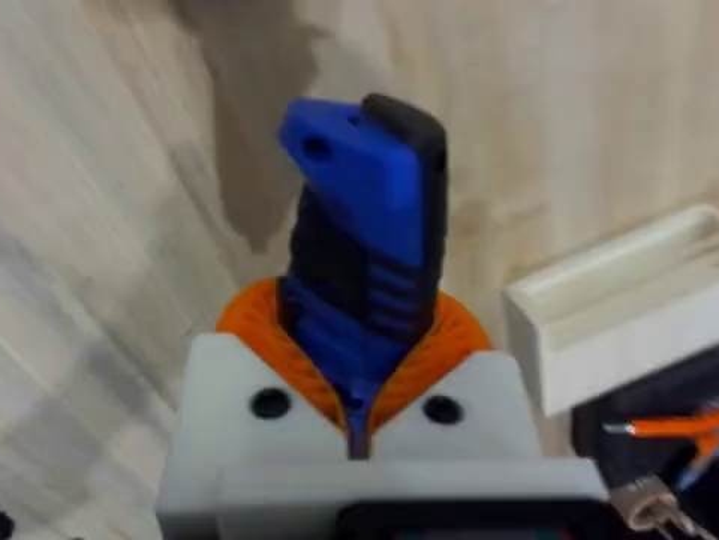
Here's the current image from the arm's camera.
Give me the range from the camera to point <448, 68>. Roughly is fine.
32 cm
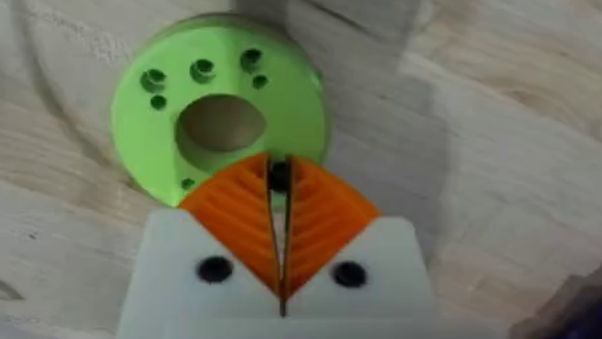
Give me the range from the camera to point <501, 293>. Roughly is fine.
29 cm
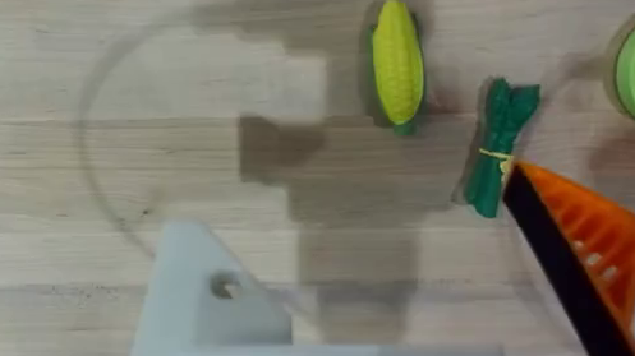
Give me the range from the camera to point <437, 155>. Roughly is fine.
38 cm
